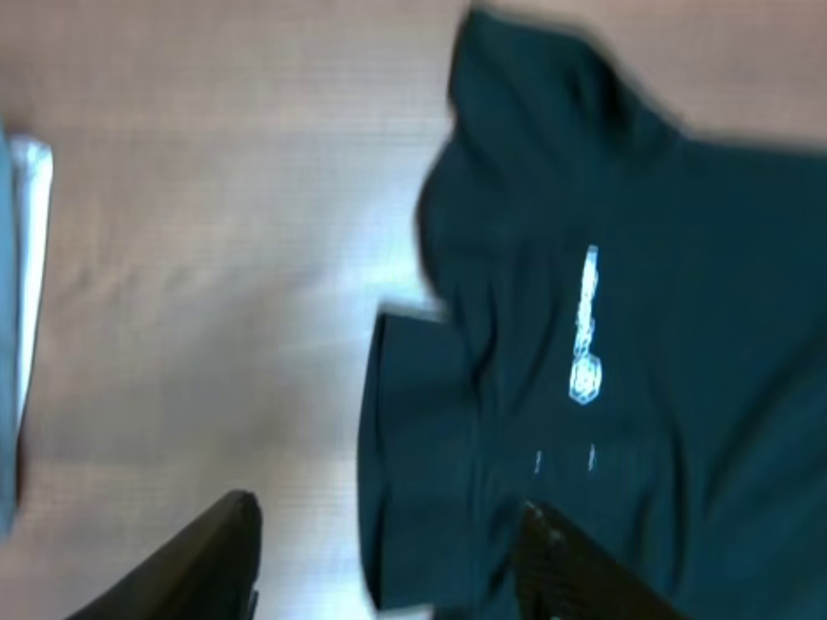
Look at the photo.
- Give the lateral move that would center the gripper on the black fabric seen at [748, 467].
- 25.8 centimeters to the right
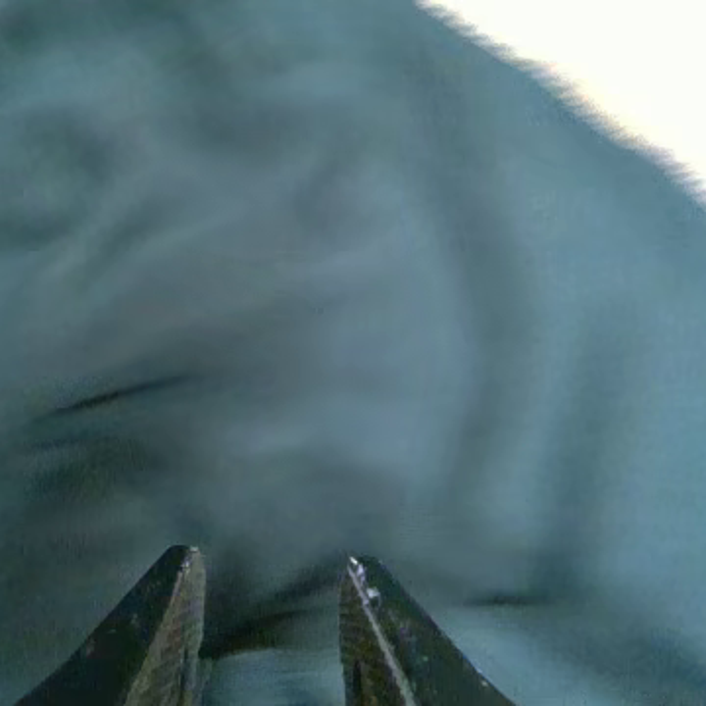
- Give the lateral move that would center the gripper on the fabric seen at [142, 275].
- 3.9 centimeters to the left
